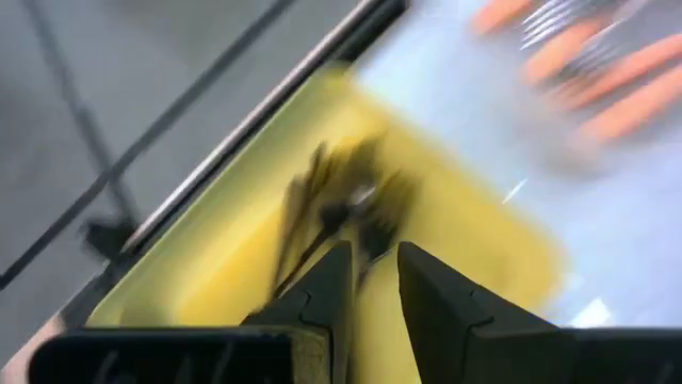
In this photo, of the surface at (410, 57) and the surface at (643, 84), the more distant one is the surface at (410, 57).
The depth of the surface at (467, 291) is 2.8 inches.
The picture puts the surface at (112, 258) at a depth of 11.9 inches.
Of the surface at (204, 67) and the surface at (72, 309), nearest the camera position is the surface at (72, 309).
The surface at (480, 60) lies at a distance from the surface at (204, 67) of about 53.9 inches.
From the surface at (467, 291) to the surface at (410, 57) it is 9.2 inches.
The estimated depth of the surface at (480, 60) from the camera is 9.7 inches.
Going straight from the surface at (643, 84) to the surface at (72, 309) covers 19.1 inches.
